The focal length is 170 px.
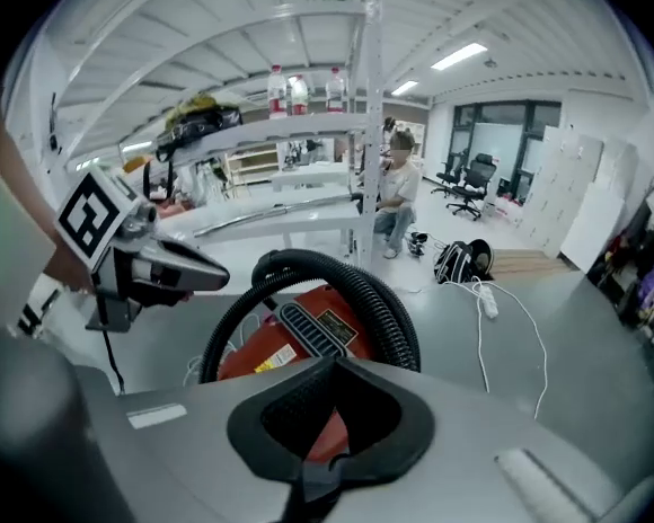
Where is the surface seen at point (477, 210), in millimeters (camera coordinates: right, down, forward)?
(2695, -978, 2398)

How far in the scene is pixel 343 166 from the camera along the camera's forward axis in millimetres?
1381

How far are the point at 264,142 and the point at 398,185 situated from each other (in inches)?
42.86

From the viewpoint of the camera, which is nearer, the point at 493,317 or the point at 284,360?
the point at 284,360

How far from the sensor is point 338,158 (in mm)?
5135

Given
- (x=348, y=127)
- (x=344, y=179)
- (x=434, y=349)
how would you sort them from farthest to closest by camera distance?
(x=344, y=179) > (x=434, y=349) > (x=348, y=127)

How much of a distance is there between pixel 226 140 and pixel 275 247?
1047 mm

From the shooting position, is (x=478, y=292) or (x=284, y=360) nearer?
(x=284, y=360)

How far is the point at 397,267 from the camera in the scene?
4.751ft

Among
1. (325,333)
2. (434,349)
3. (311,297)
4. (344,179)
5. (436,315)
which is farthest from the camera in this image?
(344,179)

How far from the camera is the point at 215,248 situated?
1.58 m

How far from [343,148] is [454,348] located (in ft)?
19.42

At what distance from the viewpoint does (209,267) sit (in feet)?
0.56

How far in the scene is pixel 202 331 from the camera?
2.244 feet

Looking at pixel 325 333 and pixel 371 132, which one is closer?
pixel 325 333

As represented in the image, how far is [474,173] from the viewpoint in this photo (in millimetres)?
2239

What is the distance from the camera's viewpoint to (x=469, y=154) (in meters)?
3.17

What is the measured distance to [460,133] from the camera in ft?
10.92

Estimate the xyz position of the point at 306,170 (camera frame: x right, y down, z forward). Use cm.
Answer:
(-16.9, -71.7, 126.8)

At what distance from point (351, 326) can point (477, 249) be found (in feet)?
4.86

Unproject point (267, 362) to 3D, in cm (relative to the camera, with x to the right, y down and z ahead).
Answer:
(-7.8, 12.8, 19.3)

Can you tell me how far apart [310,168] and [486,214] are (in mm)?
3396

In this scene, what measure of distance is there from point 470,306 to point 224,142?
4.154 ft
